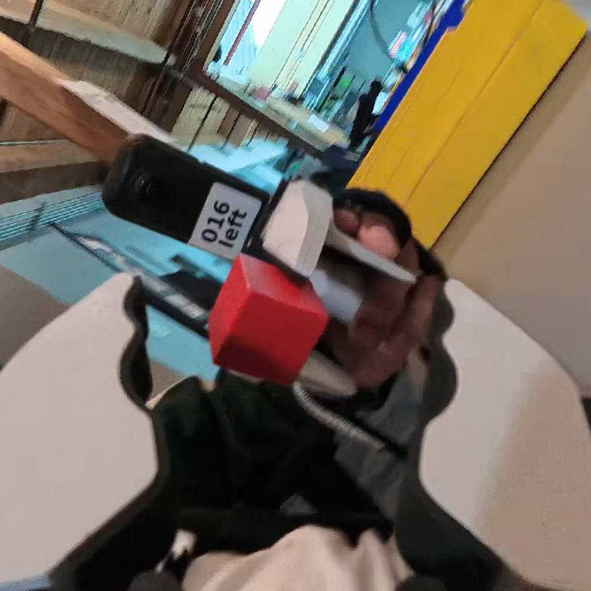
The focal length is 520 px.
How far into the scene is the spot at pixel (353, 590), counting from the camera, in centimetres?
26.3 centimetres
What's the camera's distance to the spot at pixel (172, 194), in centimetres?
27.6 centimetres
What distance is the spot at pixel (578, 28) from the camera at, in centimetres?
47.5 centimetres
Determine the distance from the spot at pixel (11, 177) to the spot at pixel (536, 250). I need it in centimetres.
538.2 centimetres
